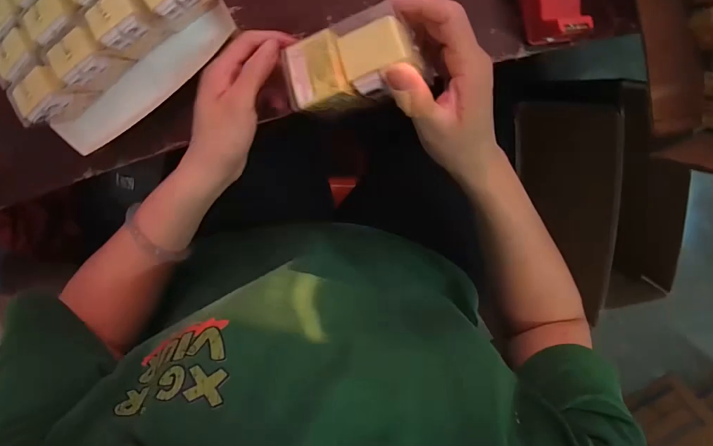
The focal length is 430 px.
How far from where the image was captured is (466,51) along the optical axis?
255 millimetres

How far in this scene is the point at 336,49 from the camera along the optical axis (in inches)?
10.46

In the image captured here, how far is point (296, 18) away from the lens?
0.382 metres

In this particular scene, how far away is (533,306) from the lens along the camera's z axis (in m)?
0.369

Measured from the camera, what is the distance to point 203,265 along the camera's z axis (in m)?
0.381

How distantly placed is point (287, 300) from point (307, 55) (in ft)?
0.535

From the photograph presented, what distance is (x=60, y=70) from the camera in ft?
0.977

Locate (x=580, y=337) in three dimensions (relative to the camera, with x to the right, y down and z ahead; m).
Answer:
(0.213, 0.109, 0.358)

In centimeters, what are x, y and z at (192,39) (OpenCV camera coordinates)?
(-17.0, -19.5, 40.5)

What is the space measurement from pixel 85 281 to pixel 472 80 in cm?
34.7

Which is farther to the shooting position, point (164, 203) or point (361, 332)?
point (164, 203)

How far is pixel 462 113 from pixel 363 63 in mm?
71

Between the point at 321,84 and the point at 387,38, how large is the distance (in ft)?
0.170

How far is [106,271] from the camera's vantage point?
324 mm

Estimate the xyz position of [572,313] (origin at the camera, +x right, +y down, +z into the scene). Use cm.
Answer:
(21.7, 9.2, 38.7)

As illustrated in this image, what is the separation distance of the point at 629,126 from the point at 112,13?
30.56 inches

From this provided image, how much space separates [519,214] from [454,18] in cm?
16.8

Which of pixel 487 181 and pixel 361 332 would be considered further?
pixel 487 181

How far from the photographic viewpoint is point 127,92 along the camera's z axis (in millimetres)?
395

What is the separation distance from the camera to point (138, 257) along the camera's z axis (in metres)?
0.329
